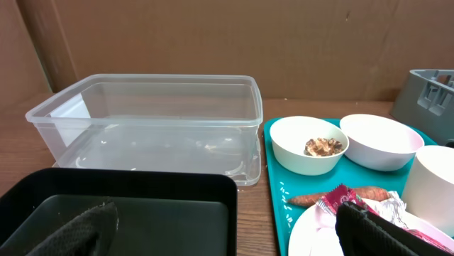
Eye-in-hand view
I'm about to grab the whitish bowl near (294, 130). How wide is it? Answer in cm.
11.5
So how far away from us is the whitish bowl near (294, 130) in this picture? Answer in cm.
40.7
